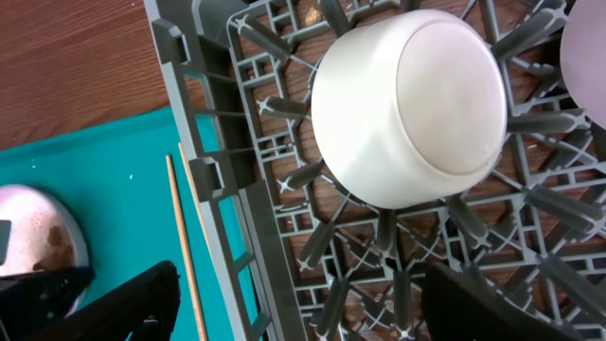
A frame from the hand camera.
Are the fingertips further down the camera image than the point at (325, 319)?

no

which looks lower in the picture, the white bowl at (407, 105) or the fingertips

the fingertips

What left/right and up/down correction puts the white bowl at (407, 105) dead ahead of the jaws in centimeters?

5.1 cm right / 3.8 cm up

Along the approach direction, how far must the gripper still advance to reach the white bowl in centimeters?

7.4 cm

